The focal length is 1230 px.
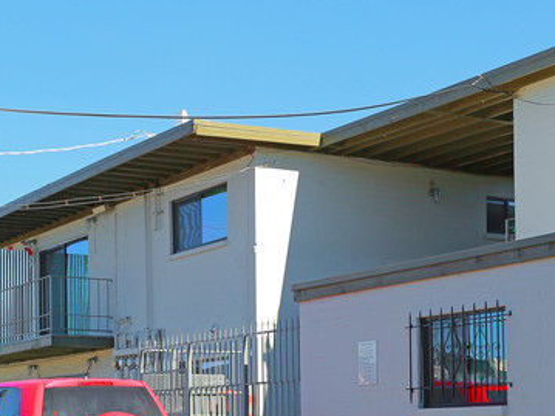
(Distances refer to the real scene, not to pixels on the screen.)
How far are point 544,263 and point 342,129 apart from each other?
25.2 feet

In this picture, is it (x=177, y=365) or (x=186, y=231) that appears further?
(x=186, y=231)

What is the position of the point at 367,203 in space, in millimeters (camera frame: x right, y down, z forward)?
(1488, -76, 20568)

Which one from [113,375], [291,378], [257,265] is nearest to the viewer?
[291,378]

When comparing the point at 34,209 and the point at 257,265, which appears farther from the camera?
the point at 34,209

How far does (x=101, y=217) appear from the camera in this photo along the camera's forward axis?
941 inches

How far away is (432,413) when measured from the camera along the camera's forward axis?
41.7 feet

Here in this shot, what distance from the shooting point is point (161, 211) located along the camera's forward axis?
71.2 ft

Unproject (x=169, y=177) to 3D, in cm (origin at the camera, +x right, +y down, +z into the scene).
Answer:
(-190, -54, 2157)

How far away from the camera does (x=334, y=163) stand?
20.2 m

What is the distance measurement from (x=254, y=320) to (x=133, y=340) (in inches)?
158

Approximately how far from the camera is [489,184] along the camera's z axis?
22.0 m

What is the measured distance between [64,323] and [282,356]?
31.6ft

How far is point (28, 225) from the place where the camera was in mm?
26251

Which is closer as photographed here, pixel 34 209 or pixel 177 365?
pixel 177 365

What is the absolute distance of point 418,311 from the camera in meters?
13.2

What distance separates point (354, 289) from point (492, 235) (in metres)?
8.46

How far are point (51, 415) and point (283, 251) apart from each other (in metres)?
7.93

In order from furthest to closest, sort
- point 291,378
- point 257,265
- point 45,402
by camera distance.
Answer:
point 257,265
point 291,378
point 45,402

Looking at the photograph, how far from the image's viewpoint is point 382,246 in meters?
20.6

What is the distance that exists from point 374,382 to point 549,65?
4579mm

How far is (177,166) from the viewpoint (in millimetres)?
20813

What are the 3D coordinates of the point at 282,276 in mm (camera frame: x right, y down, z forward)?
(72, 1066, 19326)
